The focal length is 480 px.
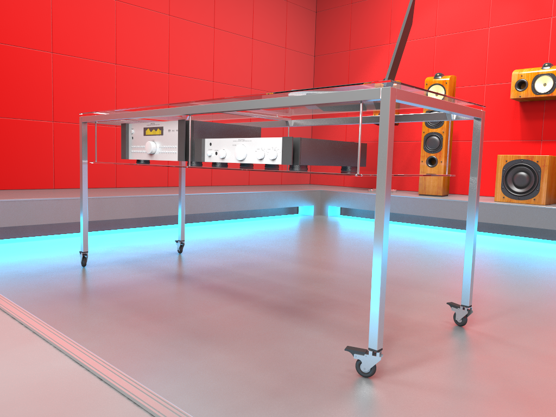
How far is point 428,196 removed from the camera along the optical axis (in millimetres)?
4148

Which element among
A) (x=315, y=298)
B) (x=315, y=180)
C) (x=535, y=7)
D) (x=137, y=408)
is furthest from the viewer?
(x=315, y=180)

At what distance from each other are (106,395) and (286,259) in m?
2.00

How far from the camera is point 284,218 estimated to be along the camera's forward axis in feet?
14.4

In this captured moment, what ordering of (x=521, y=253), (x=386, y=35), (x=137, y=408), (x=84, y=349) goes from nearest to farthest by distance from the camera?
1. (x=137, y=408)
2. (x=84, y=349)
3. (x=521, y=253)
4. (x=386, y=35)

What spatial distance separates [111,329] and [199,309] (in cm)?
31

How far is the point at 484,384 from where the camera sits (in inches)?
44.4

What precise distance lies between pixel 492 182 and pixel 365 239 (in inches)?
69.0

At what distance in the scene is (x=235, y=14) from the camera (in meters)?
4.74

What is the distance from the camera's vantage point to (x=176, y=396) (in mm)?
1024

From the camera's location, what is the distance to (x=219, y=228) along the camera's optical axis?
3584 millimetres

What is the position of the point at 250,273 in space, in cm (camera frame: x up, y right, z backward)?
(-29, -13, -217)

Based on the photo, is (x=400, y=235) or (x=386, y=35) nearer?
(x=400, y=235)

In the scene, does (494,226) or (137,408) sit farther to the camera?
(494,226)

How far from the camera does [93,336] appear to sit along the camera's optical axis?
135cm

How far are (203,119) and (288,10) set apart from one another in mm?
3593

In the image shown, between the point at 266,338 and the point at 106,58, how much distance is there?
10.5ft

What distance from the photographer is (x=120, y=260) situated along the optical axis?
236cm

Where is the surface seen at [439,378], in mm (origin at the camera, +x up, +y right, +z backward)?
(-406, 386, -1152)

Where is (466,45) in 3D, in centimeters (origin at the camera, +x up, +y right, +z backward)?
(149, 173, -442)

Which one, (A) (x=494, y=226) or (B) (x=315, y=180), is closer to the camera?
(A) (x=494, y=226)

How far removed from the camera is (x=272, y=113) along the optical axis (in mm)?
1829

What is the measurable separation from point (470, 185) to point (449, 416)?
2.42 feet
